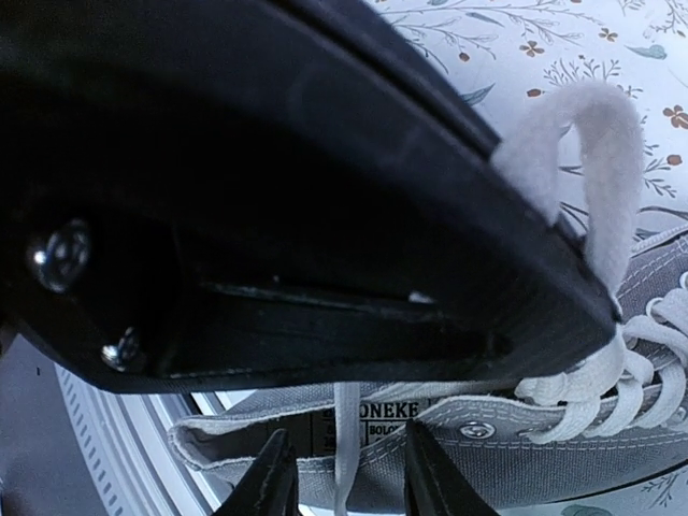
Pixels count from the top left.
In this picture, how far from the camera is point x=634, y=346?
7.9 cm.
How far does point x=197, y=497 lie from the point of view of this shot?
17.4 cm.
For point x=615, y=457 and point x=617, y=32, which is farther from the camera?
Point x=617, y=32.
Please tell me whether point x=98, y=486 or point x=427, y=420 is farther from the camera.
Point x=98, y=486.
